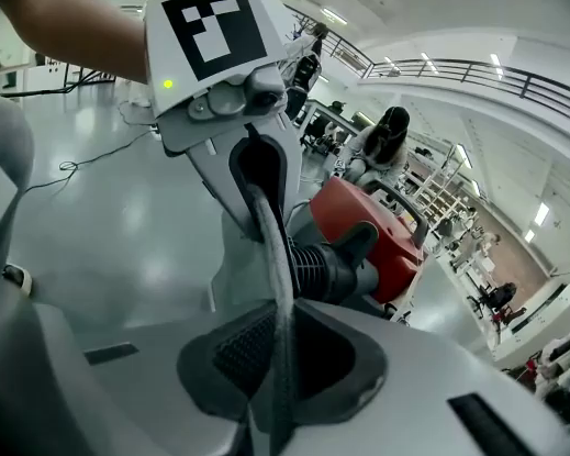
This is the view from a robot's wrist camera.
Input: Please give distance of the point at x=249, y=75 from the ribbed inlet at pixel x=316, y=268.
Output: Just about 6.3 in.
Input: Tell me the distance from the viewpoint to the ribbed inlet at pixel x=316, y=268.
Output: Looks like 6.0 in.
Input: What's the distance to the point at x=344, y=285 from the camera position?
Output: Depth: 6.4 in.
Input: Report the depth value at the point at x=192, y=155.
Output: 3.9 in, roughly.
